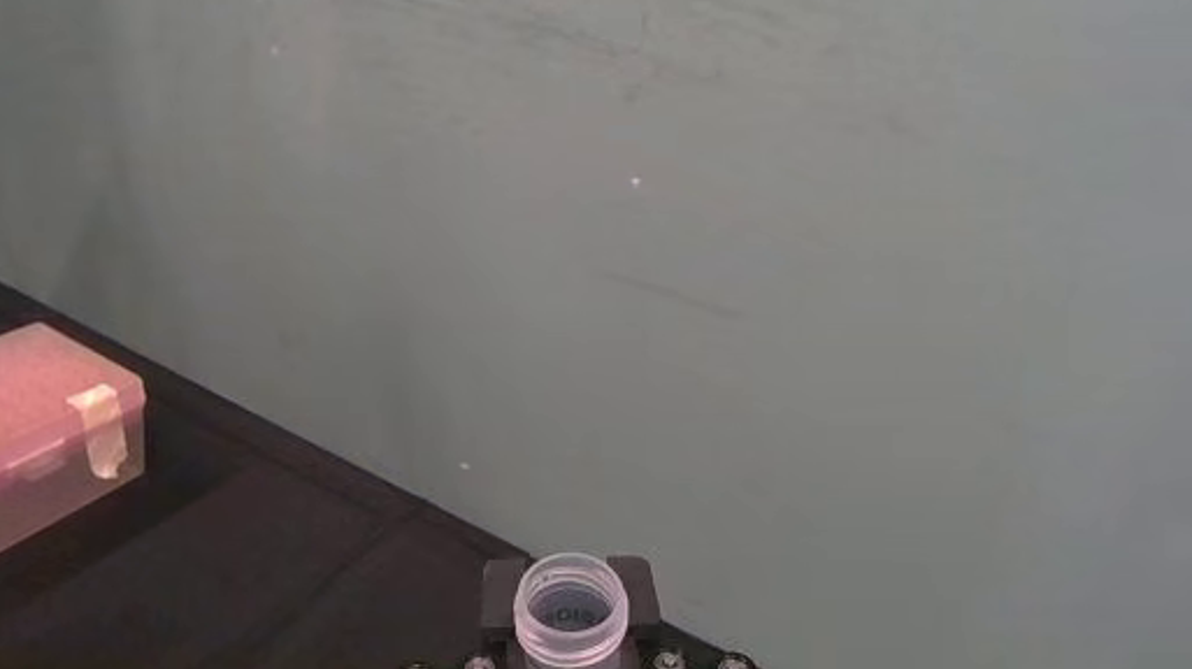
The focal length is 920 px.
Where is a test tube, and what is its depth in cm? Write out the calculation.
Pixel: (572, 600)
Endpoints: (528, 663), (619, 663)
Span in the image = 619 - 528 = 91 px
Real span ≈ 1.3 cm
Depth = focal length × real span / span in the image = 920 × 1.3 / 91 = 13.1 cm
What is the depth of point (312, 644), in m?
0.375
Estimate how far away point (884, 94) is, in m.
0.616
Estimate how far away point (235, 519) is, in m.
0.432
